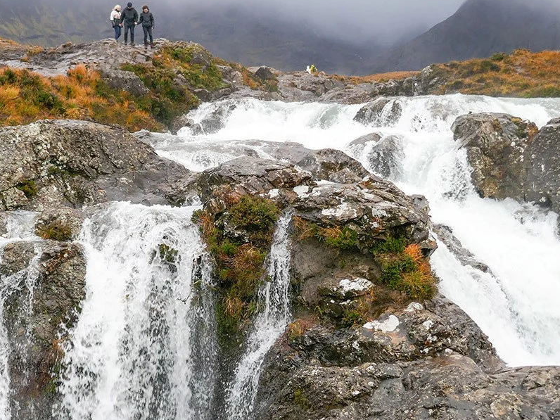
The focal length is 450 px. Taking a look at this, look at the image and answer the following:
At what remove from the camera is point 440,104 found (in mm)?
29467

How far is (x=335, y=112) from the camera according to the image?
3413 cm

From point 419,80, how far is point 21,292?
1754 inches

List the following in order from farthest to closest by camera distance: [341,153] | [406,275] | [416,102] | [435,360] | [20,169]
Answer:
[416,102]
[341,153]
[20,169]
[406,275]
[435,360]

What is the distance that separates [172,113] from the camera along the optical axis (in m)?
33.9

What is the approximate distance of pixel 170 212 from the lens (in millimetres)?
14689

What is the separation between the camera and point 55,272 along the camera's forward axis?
1239 centimetres

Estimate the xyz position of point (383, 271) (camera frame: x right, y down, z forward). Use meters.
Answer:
(2.77, 1.63, 11.86)

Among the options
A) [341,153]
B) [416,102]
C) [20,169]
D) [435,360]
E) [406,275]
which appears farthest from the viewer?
[416,102]

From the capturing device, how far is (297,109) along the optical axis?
3606cm

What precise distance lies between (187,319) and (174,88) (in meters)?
26.2

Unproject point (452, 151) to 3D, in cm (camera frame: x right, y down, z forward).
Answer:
(915, -310, 2366)

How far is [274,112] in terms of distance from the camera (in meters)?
35.7

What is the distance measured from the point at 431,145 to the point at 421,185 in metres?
3.10

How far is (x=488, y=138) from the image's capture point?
22.2 metres

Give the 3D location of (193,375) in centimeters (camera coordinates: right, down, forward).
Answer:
(-232, 447, 1210)

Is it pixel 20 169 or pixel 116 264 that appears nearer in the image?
pixel 116 264

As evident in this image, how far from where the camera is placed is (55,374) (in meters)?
11.3

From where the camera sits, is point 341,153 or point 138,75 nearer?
point 341,153

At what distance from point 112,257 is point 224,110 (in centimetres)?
2345

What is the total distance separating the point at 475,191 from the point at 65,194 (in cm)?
1859

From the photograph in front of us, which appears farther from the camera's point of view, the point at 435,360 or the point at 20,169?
the point at 20,169

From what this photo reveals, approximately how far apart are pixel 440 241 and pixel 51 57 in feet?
123
